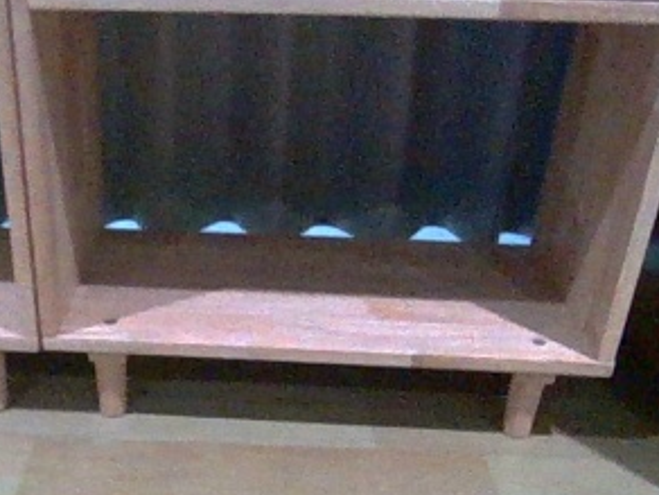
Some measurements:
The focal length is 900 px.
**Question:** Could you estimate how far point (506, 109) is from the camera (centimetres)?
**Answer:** Close to 114.2 centimetres.

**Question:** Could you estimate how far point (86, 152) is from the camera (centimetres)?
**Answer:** Close to 103.4 centimetres.

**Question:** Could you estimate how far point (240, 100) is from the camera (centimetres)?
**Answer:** Close to 111.8 centimetres.

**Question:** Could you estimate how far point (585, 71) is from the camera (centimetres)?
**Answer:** Close to 103.9 centimetres.

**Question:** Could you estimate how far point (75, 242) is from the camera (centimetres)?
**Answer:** Close to 102.7 centimetres.

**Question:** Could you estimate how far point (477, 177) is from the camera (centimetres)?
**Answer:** Close to 117.9 centimetres.

